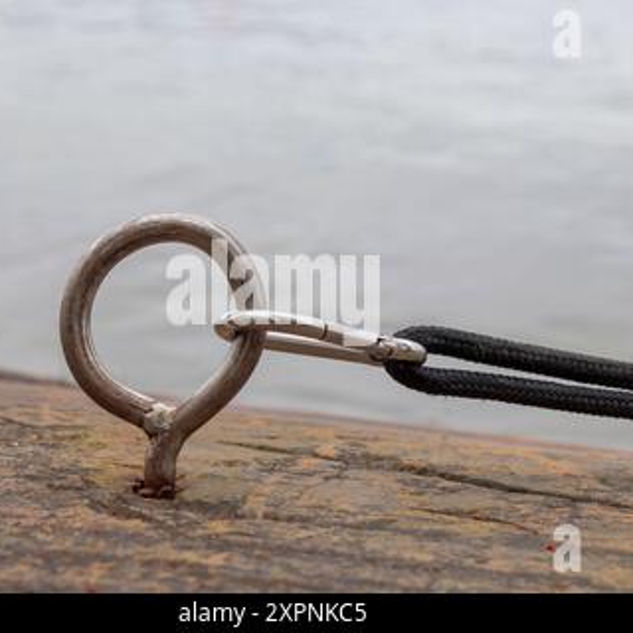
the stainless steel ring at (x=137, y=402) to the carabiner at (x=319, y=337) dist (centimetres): 9.3
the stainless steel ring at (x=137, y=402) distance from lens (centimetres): 99.6
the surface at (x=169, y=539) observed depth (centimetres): 94.4
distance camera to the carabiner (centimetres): 99.2
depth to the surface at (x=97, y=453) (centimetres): 106.6
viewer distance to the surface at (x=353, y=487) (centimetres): 104.0
